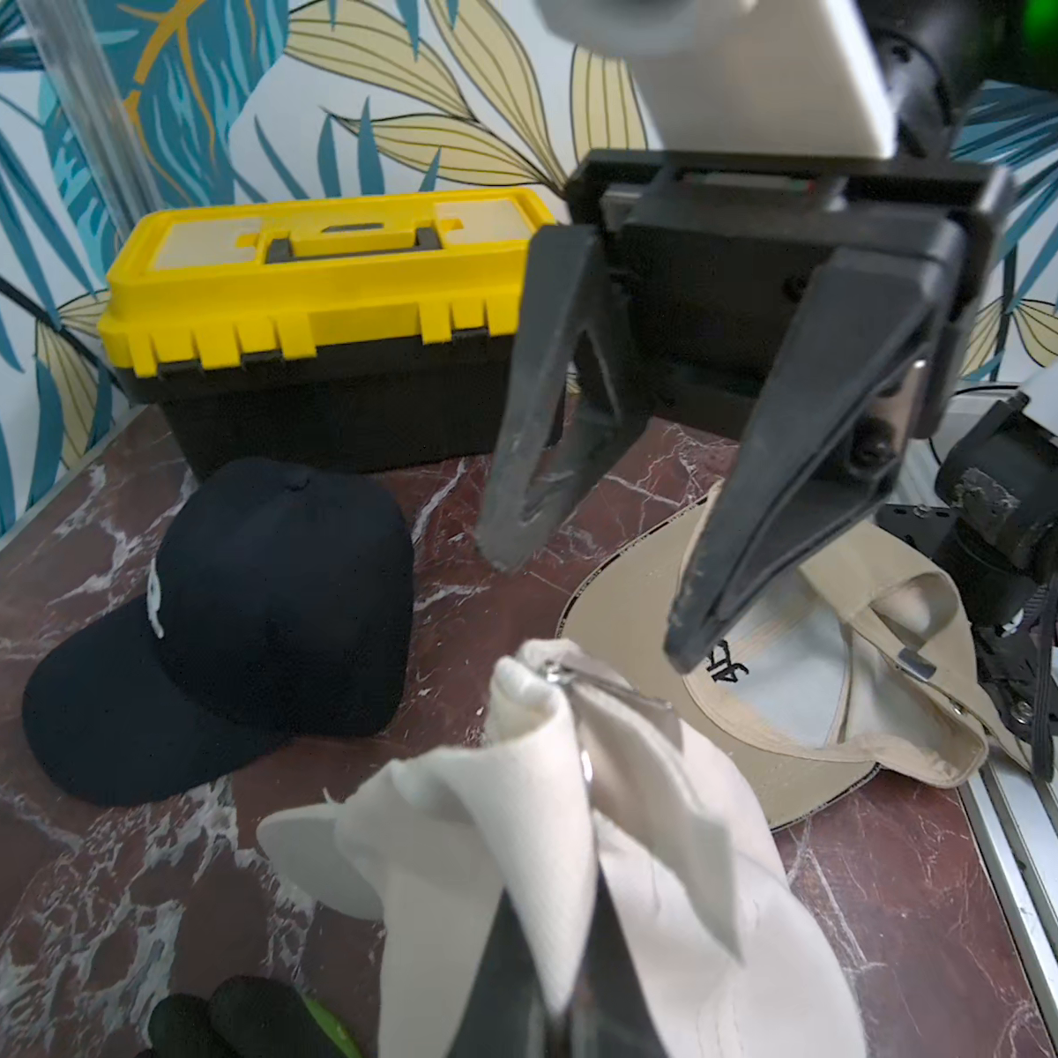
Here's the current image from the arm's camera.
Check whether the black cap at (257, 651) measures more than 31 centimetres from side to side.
nope
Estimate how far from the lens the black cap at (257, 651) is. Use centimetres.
Close to 33.2 centimetres.
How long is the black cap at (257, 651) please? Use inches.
That's around 9.7 inches.
